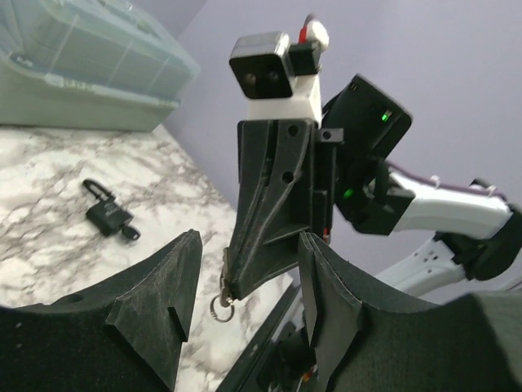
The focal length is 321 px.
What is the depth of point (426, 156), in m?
0.733
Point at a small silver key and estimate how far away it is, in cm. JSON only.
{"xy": [224, 272], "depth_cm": 18.3}
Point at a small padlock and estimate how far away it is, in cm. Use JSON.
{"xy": [110, 215], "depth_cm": 47.6}
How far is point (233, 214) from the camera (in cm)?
85.0
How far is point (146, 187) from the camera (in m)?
0.644
